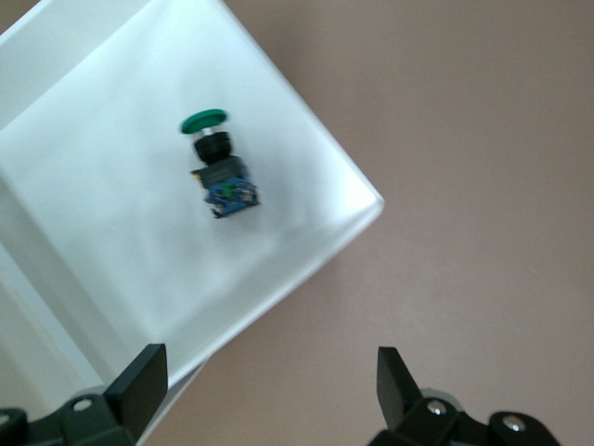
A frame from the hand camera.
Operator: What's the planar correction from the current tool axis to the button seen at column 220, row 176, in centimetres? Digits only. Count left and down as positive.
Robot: 4.6, -8.3
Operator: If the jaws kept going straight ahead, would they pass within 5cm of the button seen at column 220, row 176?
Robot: no
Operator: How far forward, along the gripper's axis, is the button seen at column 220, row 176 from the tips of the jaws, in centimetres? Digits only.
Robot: 11.1
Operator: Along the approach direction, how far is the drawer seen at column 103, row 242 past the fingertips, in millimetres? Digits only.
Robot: 158
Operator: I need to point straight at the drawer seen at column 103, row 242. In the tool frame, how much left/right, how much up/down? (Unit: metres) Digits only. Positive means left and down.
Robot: 0.161, -0.026
